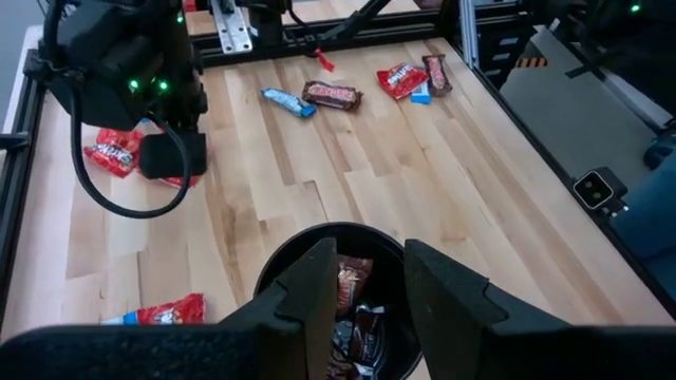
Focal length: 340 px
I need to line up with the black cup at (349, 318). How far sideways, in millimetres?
2 mm to the left.
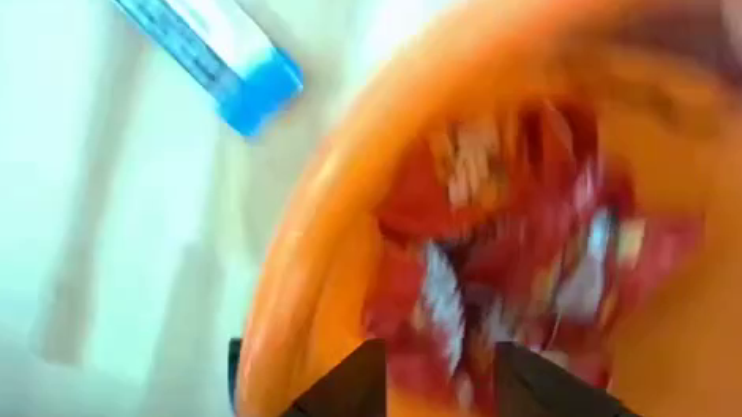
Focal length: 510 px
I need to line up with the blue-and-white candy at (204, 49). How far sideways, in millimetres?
77 mm to the left.
